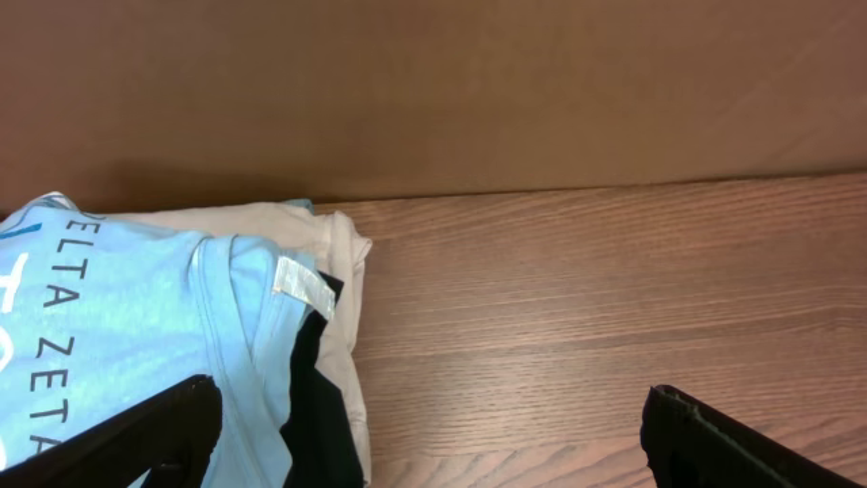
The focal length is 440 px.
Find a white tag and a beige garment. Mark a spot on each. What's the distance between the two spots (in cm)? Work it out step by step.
White tag: at (300, 282), depth ≈ 27.8 cm
Beige garment: at (320, 235), depth ≈ 38.4 cm
Gap in the image plane ≈ 3.6 cm
Depth gap = 38.4 - 27.8 = 10.6 cm
Distance = sqrt(gap in the image plane^2 + depth gap^2) = sqrt(3.6^2 + 10.6^2) = 11.2 cm
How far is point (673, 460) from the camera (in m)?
0.084
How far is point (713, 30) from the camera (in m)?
0.273
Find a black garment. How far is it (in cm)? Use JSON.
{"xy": [317, 433], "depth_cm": 28.5}
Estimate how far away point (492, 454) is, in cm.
39.0
